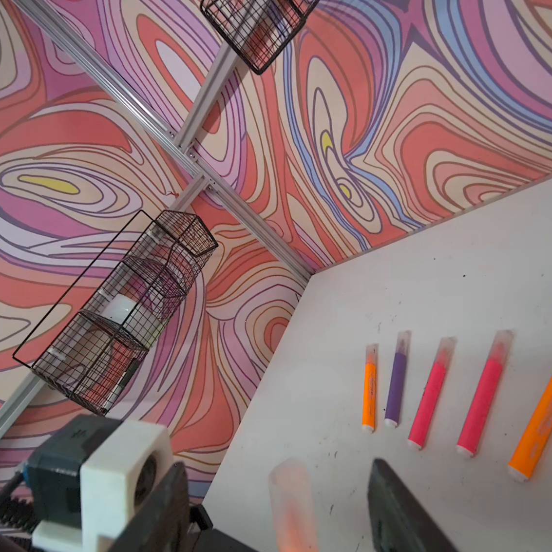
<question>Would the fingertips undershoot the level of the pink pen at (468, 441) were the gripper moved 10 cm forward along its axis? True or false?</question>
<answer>true</answer>
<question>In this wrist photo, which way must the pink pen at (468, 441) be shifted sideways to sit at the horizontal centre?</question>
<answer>left</answer>
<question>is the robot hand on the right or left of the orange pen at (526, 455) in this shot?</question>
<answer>left</answer>
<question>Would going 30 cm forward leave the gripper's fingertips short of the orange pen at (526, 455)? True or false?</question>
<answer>false</answer>
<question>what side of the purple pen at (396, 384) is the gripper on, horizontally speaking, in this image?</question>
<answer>left</answer>
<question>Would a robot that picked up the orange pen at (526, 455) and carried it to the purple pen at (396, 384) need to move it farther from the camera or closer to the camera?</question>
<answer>farther</answer>
